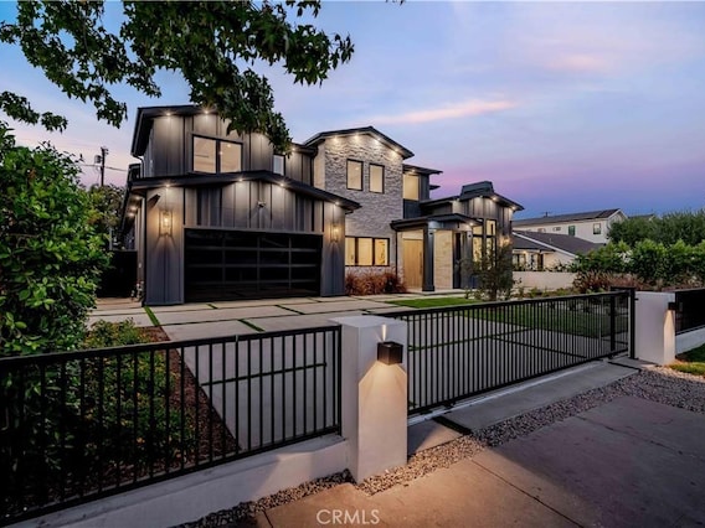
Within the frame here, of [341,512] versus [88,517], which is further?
[341,512]

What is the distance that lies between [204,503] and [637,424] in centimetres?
397

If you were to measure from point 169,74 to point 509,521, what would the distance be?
5.08 metres

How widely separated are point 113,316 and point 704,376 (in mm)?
11421

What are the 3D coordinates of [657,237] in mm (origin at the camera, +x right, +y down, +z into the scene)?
(20020, -1771, 22947)

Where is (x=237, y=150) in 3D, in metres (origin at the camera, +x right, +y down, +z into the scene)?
(-4.51, -4.44, 13.22)

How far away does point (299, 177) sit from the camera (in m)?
15.4

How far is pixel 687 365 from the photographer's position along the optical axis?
546 centimetres

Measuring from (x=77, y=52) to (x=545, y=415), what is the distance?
6534 millimetres

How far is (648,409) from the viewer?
3.81m

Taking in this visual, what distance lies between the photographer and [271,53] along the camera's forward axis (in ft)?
8.96

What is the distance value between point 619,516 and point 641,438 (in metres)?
1.42

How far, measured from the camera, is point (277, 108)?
4.32m

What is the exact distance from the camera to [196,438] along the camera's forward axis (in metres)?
2.13

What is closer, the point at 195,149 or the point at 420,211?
the point at 195,149

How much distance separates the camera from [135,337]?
5.00m

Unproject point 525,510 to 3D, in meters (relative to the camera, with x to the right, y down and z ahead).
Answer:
(1.10, 1.56, 2.20)

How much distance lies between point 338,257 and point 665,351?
32.2 feet

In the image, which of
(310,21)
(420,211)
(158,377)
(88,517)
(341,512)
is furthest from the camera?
(420,211)

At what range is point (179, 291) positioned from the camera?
10.6 metres

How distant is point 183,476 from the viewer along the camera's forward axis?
2.09 m

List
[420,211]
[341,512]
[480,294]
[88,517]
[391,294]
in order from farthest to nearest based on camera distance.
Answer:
[420,211] → [391,294] → [480,294] → [341,512] → [88,517]

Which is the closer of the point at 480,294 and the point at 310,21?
the point at 310,21
